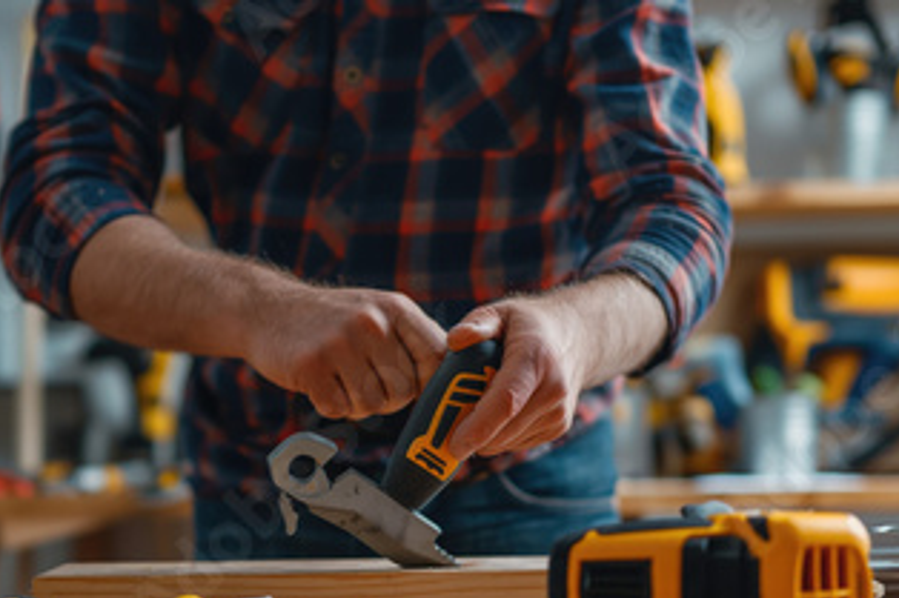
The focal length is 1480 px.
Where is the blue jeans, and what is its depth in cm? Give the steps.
Position in the image: (453, 510)
Endpoints: (198, 545), (614, 487)
Span in pixels = sqrt((614 - 198)^2 + (545 - 487)^2) = 420 px
True span: about 34.8 cm
Depth = focal length * true span / span in pixels = 1480 * 34.8 / 420 = 122.6 cm
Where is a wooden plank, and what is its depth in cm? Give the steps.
Position in the image: (302, 590)
Endpoints: (32, 590), (542, 590)
Span in pixels = 542 - 32 = 510 px
True span: about 33.5 cm
Depth = focal length * true span / span in pixels = 1480 * 33.5 / 510 = 97.2 cm
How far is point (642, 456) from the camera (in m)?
2.202
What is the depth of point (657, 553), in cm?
81.2
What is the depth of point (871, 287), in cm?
225.4
